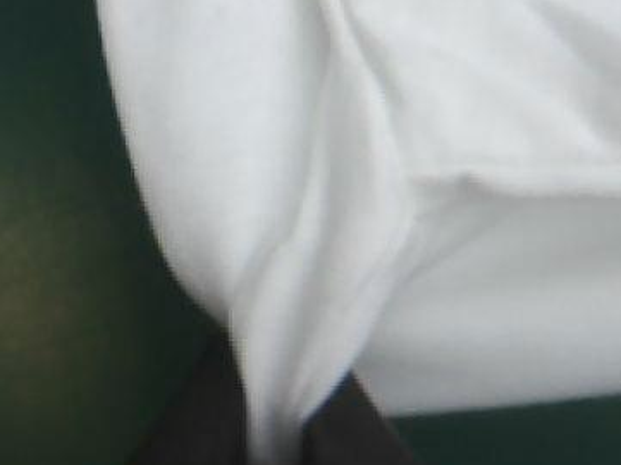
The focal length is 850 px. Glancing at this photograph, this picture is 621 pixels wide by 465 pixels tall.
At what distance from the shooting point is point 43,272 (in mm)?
192

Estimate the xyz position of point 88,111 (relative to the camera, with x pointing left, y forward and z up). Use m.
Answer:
(0.049, 0.185, 0.027)

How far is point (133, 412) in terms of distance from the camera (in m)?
0.20

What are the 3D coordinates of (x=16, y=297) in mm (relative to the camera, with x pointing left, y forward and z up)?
(67, 193, -15)

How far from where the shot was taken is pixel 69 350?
19.4 centimetres

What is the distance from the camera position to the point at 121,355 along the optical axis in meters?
0.19

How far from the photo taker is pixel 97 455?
198 mm

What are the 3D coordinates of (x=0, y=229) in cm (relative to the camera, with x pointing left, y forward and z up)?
(7.0, 19.0, 0.1)

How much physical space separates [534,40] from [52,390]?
0.13 m

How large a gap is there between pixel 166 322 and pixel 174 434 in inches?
4.14

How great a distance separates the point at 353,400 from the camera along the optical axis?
0.319 feet

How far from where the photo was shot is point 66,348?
0.19 meters

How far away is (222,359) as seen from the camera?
0.11 metres

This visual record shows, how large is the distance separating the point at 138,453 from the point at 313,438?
0.02 meters

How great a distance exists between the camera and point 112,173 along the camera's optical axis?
187mm
